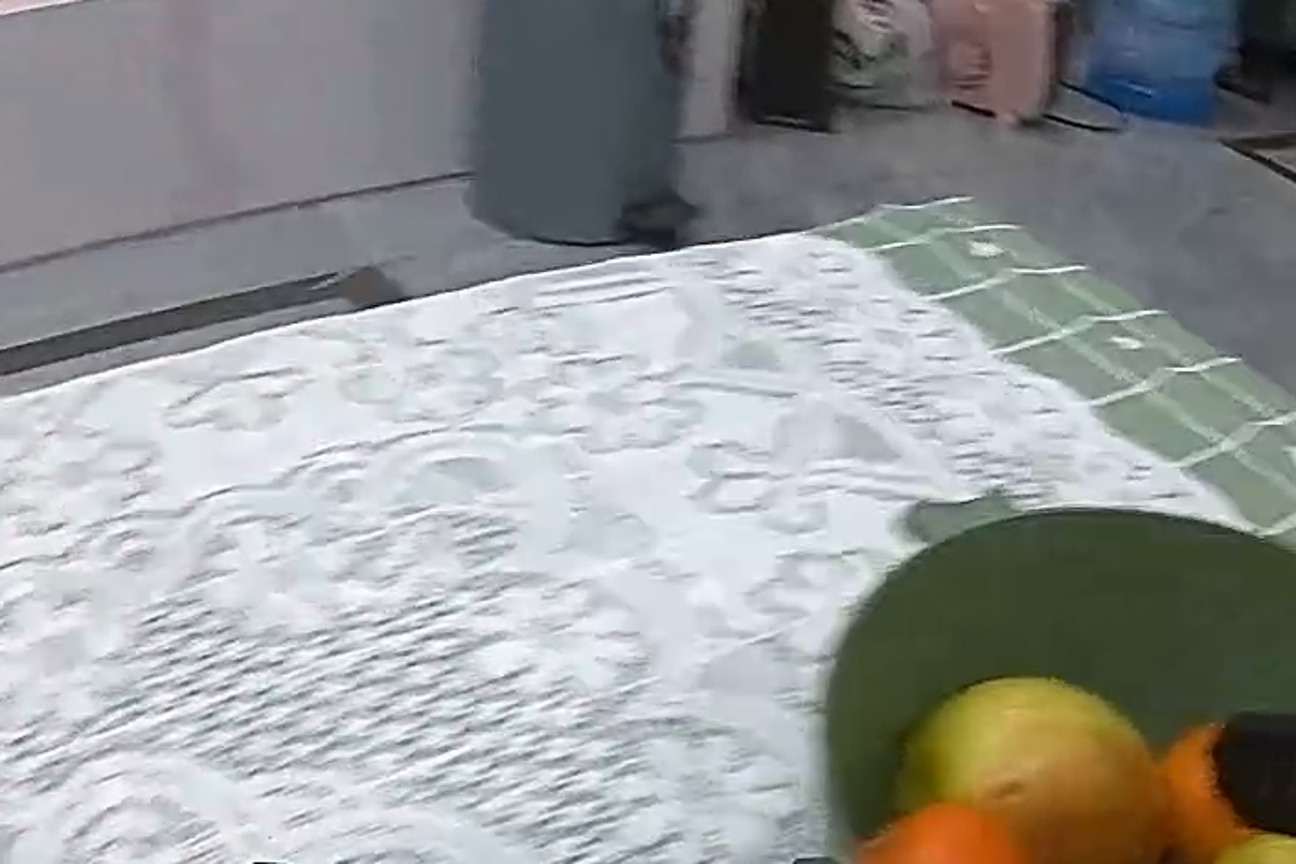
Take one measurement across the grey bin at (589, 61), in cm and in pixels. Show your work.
True size: about 23.4 cm
Edge pixels: (481, 56), (686, 67)
Size in the image = sqrt((686 - 481)^2 + (67 - 56)^2) = 205 px
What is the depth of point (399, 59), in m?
1.567
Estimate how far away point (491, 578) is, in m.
0.425
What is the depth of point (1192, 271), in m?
1.669
